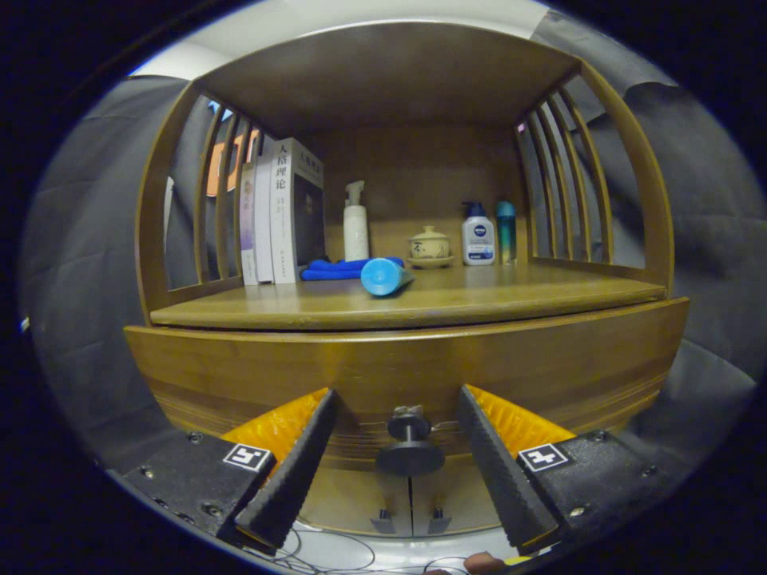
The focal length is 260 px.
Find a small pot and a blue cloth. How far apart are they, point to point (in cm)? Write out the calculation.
Small pot: at (429, 244), depth ≈ 44.0 cm
Blue cloth: at (343, 270), depth ≈ 37.3 cm
Offset across the image ≈ 14.5 cm
Depth offset = 44.0 - 37.3 = 6.7 cm
Straight-line distance = sqrt(offset across the image^2 + depth offset^2) = sqrt(14.5^2 + 6.7^2) = 16.0 cm
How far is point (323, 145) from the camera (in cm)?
45.2
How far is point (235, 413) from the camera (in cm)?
14.7
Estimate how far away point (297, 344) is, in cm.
13.8
